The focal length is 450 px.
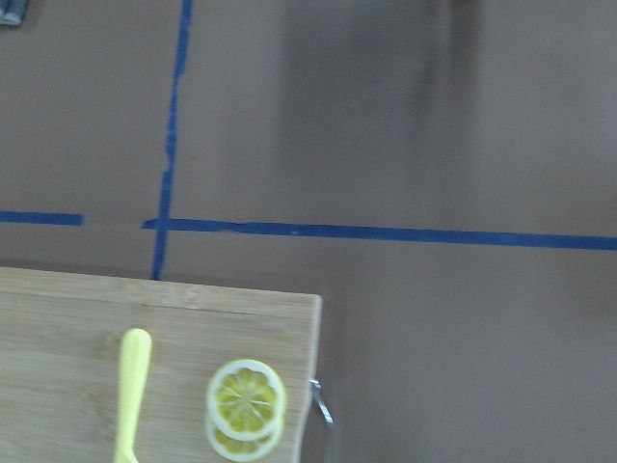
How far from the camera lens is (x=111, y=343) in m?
0.342

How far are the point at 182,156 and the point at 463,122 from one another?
234 millimetres

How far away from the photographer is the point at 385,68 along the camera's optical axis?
14.60 inches

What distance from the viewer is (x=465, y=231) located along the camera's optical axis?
1.159 feet

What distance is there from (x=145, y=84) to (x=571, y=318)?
39.8 centimetres

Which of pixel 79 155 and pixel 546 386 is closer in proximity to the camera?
pixel 546 386

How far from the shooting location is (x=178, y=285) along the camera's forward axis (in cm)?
34.4

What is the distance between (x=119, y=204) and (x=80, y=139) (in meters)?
0.069

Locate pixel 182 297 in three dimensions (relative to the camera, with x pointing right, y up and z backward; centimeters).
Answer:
(-9.8, -5.2, -34.3)

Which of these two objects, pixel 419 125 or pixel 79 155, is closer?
pixel 419 125

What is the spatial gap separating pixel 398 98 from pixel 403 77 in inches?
0.73

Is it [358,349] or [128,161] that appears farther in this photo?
[128,161]

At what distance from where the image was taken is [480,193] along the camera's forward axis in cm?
35.5

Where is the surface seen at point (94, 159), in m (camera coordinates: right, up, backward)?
(-0.186, 0.061, -0.387)

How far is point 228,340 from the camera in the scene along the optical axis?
1.099 feet

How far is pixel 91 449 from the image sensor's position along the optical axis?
333 mm

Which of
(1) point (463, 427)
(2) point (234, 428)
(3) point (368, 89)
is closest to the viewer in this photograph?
(2) point (234, 428)

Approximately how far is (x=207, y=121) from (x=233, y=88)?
3.6 cm

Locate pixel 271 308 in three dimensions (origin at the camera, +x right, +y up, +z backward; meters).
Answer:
(-0.029, -0.059, -0.337)

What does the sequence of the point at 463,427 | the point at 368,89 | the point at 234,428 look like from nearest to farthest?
the point at 234,428
the point at 463,427
the point at 368,89

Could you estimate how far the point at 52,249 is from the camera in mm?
383

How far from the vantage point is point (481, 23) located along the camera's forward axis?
367mm

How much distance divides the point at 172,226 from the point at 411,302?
0.206 m
